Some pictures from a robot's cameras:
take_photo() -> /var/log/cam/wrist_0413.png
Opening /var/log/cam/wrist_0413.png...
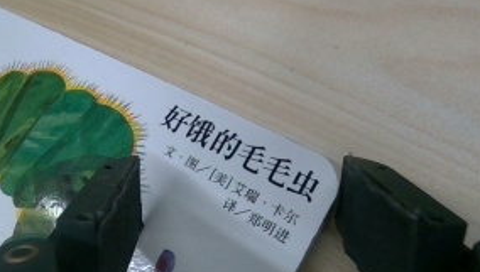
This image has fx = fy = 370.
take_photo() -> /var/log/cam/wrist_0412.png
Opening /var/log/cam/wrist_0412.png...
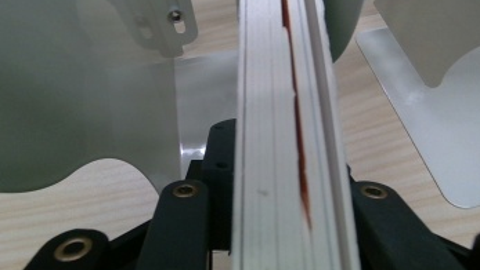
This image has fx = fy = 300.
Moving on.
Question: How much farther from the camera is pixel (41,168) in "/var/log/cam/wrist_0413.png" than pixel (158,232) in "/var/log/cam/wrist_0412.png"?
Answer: 7.6 centimeters

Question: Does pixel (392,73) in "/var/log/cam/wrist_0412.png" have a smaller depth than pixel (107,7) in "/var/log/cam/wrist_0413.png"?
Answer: no

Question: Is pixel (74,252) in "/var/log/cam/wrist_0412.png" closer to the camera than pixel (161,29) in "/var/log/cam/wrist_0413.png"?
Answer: yes

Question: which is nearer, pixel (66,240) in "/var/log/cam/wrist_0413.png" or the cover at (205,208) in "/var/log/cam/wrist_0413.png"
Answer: pixel (66,240) in "/var/log/cam/wrist_0413.png"

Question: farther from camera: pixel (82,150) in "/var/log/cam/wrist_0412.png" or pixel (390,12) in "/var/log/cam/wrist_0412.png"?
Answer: pixel (390,12) in "/var/log/cam/wrist_0412.png"

